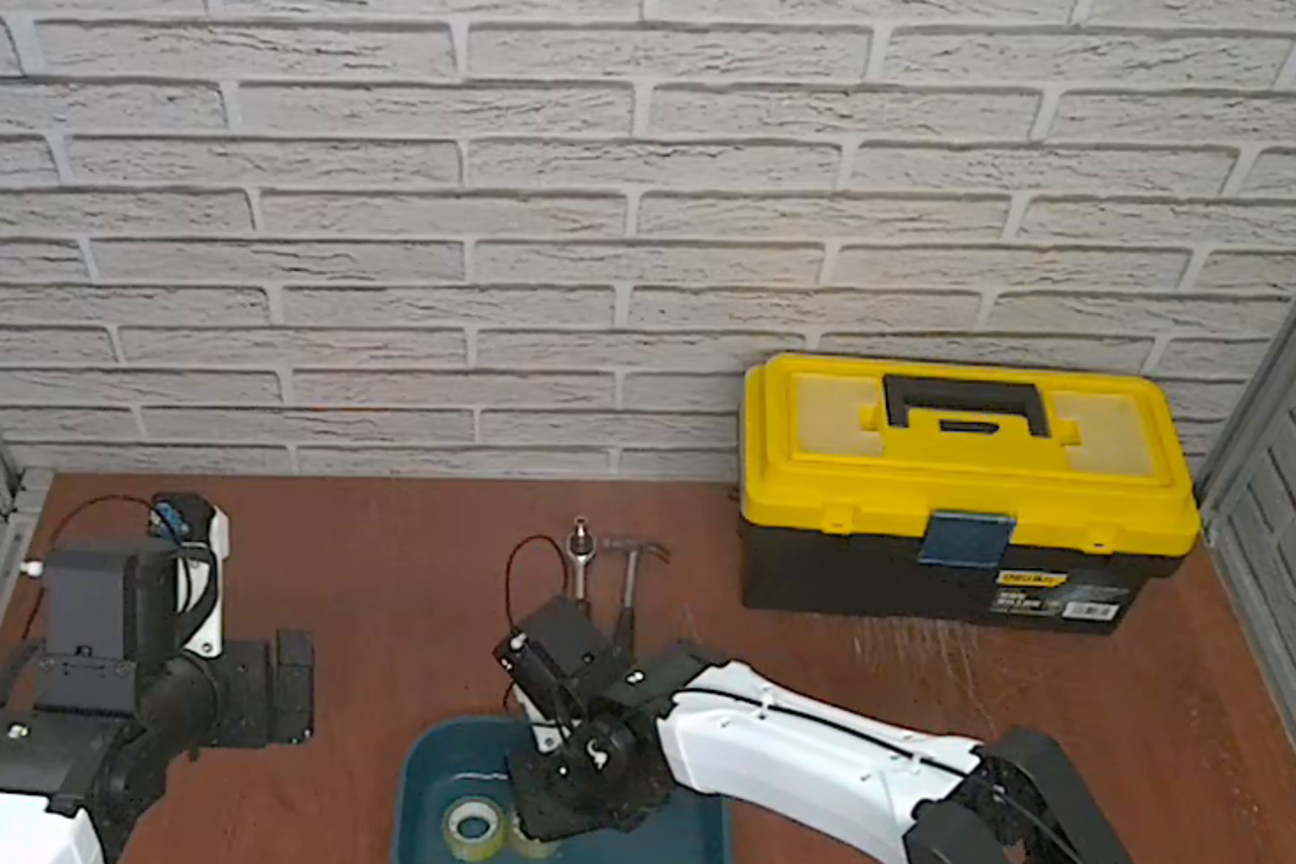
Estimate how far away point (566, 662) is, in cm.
79.2
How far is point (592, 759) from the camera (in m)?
0.737
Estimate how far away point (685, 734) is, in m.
0.696
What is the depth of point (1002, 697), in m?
1.083
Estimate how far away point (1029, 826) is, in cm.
61.9
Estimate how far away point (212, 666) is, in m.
0.727
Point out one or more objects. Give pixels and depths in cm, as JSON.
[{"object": "yellow tape roll", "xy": [474, 850], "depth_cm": 98.1}, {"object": "yellow black toolbox", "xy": [1032, 495], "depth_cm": 100.6}, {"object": "small black handled hammer", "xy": [636, 548], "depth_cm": 117.5}]
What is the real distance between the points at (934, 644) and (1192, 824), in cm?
24.6
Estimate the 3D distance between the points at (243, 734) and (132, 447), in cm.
59.2
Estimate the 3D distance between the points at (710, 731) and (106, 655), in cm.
31.1
